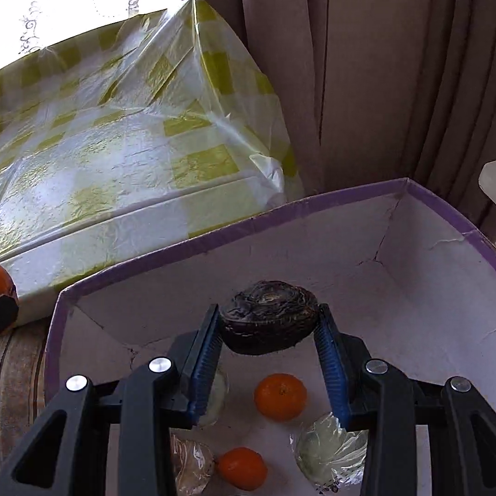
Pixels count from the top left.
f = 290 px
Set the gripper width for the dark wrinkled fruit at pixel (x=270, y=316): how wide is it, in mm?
38 mm.

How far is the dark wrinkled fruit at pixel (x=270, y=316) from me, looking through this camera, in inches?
4.0 in.

